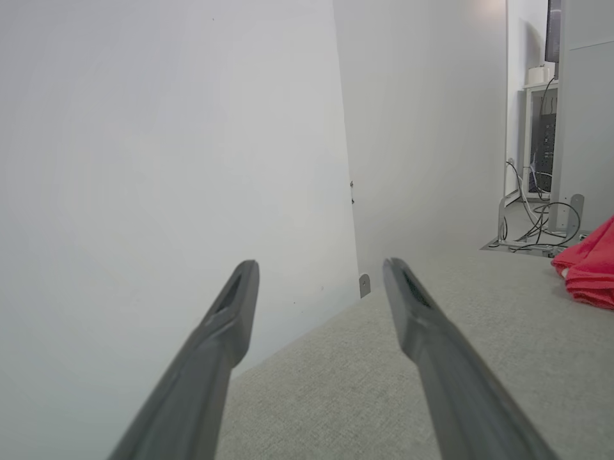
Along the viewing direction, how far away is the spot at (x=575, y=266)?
Approximately 34.7 cm.

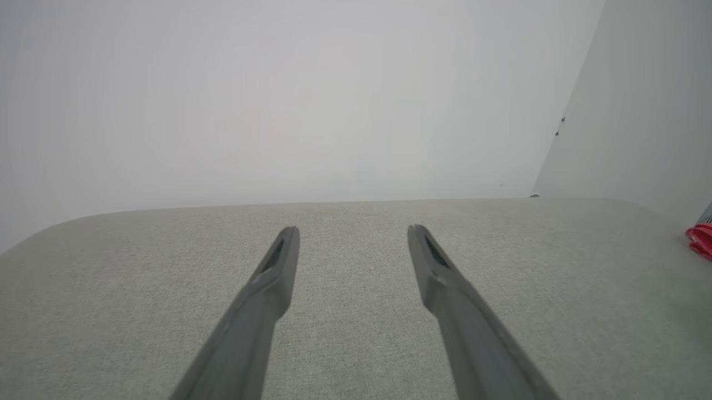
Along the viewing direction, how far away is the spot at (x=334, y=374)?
Approximately 20.1 cm.

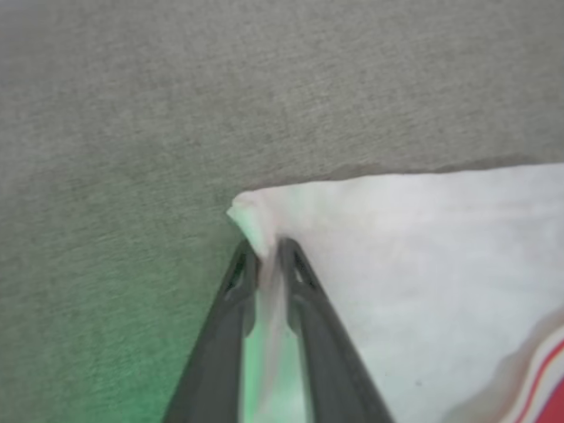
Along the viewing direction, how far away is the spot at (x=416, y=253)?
Approximately 11.4 cm.

